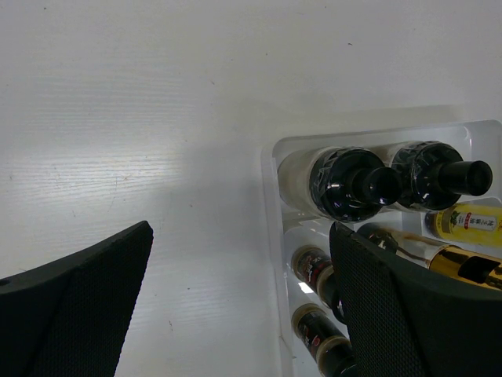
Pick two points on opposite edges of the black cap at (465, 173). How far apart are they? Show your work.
True size ~ 2.3 cm
Opposite edges: (465, 161), (465, 194)
Apparent size = 194 - 161 = 33 px
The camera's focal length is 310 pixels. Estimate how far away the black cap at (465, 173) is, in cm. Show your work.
Depth = focal length * true size / apparent size = 310 * 2.3 / 33 = 21.6 cm
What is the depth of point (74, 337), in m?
0.08
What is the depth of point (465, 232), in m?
0.32
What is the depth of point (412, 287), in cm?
7.3
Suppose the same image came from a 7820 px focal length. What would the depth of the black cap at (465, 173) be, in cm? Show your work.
Depth = focal length * true size / apparent size = 7820 * 2.3 / 33 = 545.0 cm
